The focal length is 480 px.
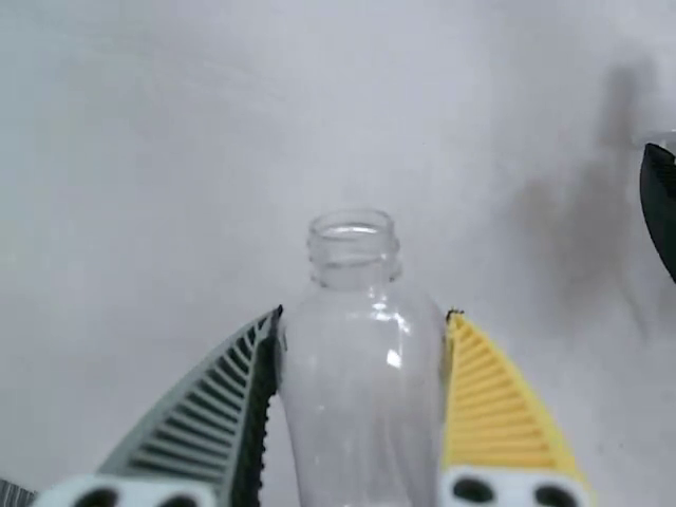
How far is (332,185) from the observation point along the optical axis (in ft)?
0.901

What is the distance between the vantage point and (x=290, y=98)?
277 mm

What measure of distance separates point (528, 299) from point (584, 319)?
1.20 inches

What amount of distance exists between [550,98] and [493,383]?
8.13 inches

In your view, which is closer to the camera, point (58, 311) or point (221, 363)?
point (221, 363)

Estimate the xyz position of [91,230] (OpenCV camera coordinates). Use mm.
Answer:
(-154, -15, 297)

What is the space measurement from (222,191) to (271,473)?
171 mm

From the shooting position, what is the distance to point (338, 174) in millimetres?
274

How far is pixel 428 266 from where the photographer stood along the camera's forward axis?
268mm

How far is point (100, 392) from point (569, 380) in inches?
10.94

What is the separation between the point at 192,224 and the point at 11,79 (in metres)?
0.153

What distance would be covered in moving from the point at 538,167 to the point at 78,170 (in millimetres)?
272

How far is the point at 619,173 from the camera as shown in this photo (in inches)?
9.94

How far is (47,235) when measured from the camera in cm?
30.2

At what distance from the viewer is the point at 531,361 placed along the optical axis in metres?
0.262

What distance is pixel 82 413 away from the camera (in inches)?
11.92

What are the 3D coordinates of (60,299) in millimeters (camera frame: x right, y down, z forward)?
(-176, 28, 302)

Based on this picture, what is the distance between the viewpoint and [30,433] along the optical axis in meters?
0.310

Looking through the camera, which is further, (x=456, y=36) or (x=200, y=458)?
(x=456, y=36)

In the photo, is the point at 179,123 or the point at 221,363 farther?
the point at 179,123

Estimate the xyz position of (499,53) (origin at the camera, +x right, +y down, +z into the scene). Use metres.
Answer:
(0.087, -0.109, 0.260)
